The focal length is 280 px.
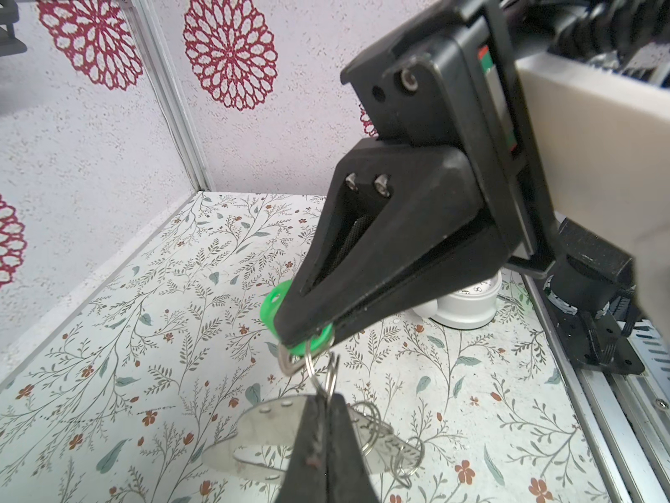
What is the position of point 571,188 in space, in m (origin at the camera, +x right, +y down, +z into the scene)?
(0.072, -0.018, 0.088)

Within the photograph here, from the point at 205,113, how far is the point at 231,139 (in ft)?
0.255

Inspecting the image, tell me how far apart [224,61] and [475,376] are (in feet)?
2.337

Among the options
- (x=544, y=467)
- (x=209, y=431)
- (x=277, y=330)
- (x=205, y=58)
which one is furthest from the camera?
(x=205, y=58)

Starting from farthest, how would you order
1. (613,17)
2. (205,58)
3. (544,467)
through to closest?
(205,58) > (544,467) > (613,17)

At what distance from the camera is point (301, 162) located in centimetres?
70.1

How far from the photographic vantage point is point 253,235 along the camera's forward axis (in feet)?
1.893

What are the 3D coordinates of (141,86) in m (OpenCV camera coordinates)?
(-0.421, -0.336, 0.591)

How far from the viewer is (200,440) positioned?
1.016ft

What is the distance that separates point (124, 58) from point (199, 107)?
6.22 inches

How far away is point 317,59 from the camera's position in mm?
567

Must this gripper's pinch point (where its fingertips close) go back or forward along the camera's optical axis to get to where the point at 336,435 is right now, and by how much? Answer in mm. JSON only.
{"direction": "back", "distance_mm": 22}

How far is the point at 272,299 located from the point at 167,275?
0.471m

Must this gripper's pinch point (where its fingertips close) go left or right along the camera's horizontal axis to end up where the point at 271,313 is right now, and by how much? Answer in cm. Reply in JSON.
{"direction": "left", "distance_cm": 2.4}

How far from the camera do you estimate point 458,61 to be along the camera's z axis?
0.234 ft

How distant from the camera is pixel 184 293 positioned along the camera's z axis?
47.2 cm

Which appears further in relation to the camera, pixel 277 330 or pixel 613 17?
pixel 277 330

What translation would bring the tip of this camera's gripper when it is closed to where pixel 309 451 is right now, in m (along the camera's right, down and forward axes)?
(-0.002, -0.005, -0.026)

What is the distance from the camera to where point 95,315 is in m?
0.450

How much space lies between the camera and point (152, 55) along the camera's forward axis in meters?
0.591

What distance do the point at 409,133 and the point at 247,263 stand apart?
467 mm

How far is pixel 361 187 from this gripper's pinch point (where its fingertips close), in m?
0.077

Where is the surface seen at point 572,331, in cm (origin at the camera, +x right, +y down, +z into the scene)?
(30.0, 9.4, 36.9)

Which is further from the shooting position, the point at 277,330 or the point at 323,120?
the point at 323,120

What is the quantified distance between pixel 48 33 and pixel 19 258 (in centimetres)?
33.8

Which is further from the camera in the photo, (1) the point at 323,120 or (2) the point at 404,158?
(1) the point at 323,120

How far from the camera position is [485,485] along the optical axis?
10.70 inches
